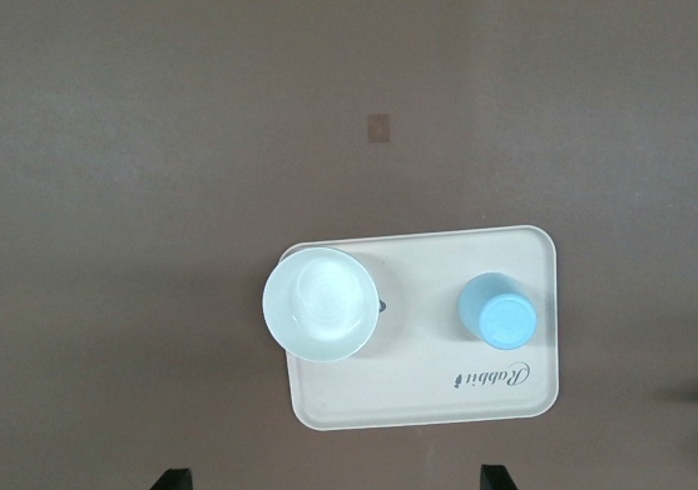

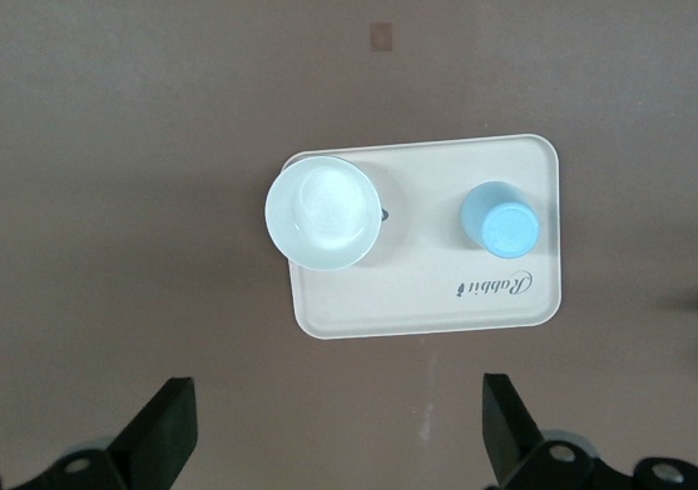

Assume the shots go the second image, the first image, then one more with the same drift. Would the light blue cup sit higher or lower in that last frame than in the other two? lower
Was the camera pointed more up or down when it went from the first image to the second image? down
